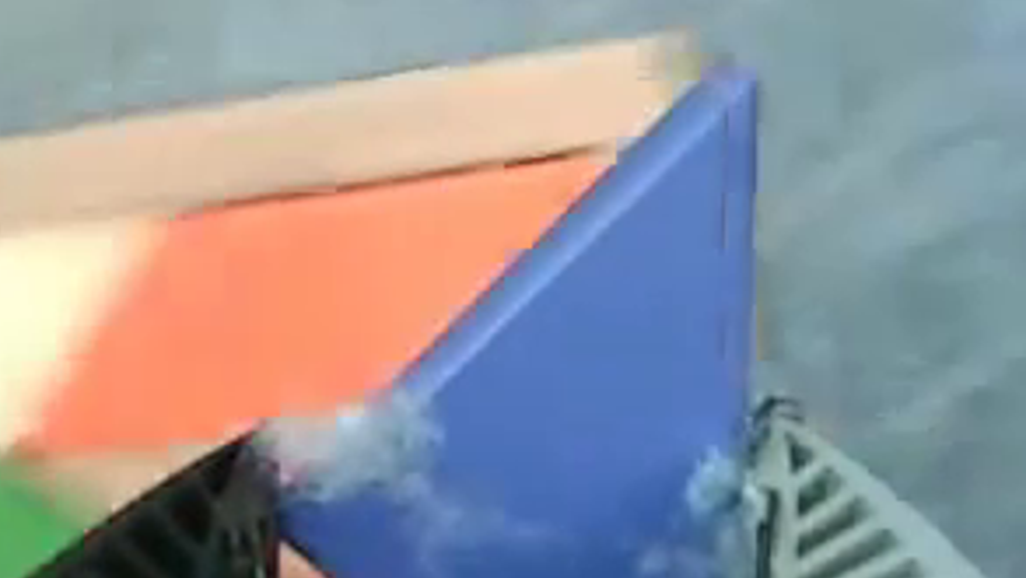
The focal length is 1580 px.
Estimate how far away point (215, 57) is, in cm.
17.8
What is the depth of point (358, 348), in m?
0.173
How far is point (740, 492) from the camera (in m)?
0.119
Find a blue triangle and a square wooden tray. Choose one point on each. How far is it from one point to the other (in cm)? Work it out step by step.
Blue triangle: at (572, 408), depth ≈ 12.1 cm
Square wooden tray: at (145, 155), depth ≈ 17.3 cm
Offset across the image ≈ 4.7 cm
Depth offset = 17.3 − 12.1 = 5.2 cm
Total distance = √(offset across the image² + depth offset²) = √(4.7² + 5.2²) = 7.0 cm
